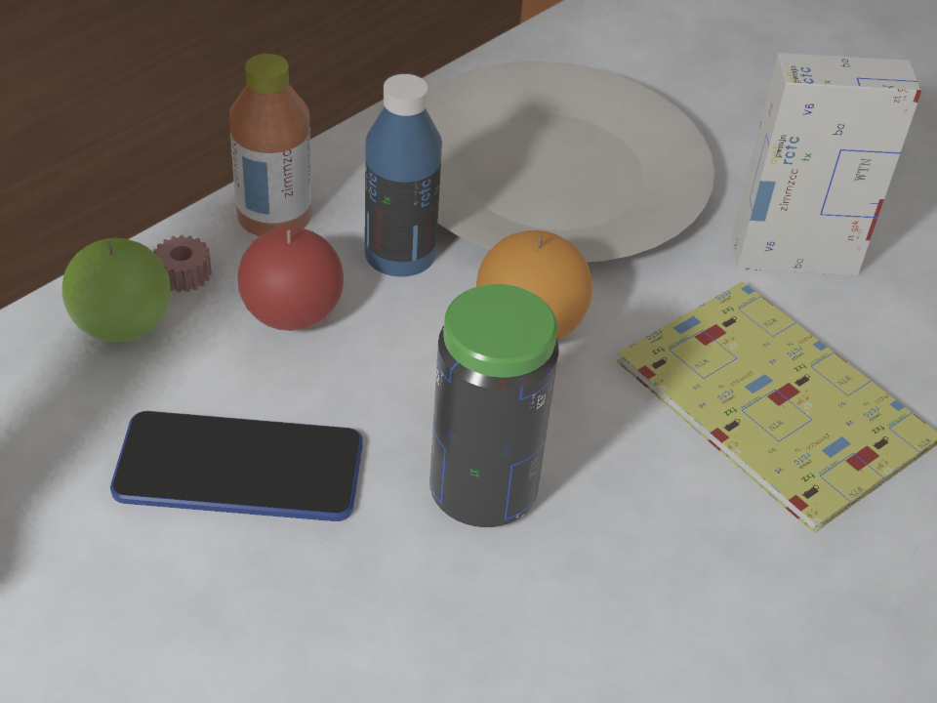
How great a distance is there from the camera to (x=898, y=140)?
99.8 cm

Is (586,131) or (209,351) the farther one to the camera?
(586,131)

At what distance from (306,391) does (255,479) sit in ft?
0.29

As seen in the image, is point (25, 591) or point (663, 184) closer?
point (25, 591)

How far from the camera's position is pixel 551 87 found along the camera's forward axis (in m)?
1.22

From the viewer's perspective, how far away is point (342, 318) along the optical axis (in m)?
1.02

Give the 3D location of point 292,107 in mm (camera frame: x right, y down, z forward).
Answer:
(-126, -174, 1017)

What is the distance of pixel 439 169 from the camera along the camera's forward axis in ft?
3.32

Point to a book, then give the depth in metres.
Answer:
(779, 404), 0.979 metres

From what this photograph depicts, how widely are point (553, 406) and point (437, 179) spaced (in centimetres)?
18.3

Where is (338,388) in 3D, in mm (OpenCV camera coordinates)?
(-89, 25, 978)

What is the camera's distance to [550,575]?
880 mm

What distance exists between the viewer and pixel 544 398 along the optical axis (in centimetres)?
82.9

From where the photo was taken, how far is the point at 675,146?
1168mm

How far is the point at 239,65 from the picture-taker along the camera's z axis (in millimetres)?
1595

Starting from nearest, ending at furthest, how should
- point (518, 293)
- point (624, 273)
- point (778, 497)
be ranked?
point (518, 293) → point (778, 497) → point (624, 273)

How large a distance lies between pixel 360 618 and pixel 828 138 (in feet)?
1.53

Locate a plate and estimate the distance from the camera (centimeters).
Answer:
(566, 158), 116.4 centimeters

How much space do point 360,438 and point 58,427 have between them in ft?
0.66
